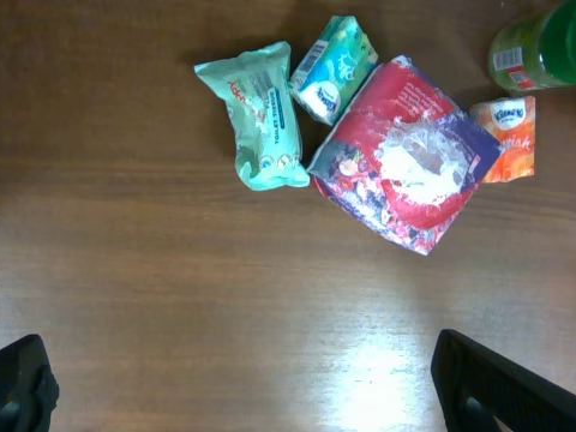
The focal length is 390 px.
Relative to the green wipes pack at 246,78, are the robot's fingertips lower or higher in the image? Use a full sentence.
The robot's fingertips are lower in the image.
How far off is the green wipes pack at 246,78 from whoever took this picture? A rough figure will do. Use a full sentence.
The camera's distance to the green wipes pack at 246,78 comes out to 31 centimetres.
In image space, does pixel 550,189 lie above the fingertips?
Yes.
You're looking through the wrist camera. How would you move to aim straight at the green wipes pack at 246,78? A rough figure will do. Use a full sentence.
For the TCP to aim directly at the green wipes pack at 246,78, the required in-plane correction is 0 centimetres to the right and 3 centimetres up.
